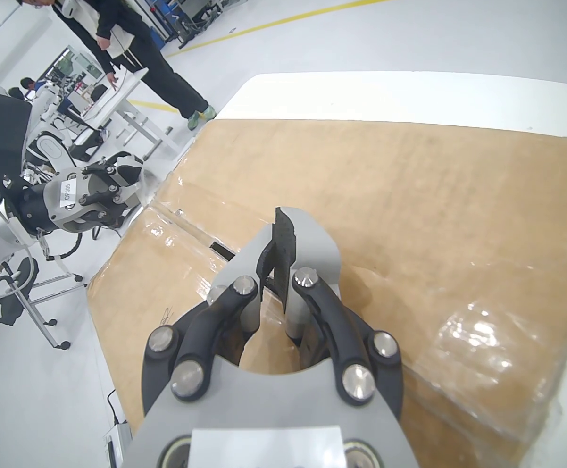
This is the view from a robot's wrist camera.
The distance from the camera to pixel (300, 243) is 0.1 meters.
The z-distance from the camera to pixel (135, 142) is 2.8 meters.
Of pixel (98, 189) and pixel (193, 300), the camera is farther from pixel (98, 189).
As for pixel (124, 88) and pixel (230, 75), the farther away is pixel (230, 75).
Between pixel (124, 88) and pixel (135, 142), the distance is 1.5 meters.
Pixel (378, 69) appears at a camera distance of 1.3 meters.
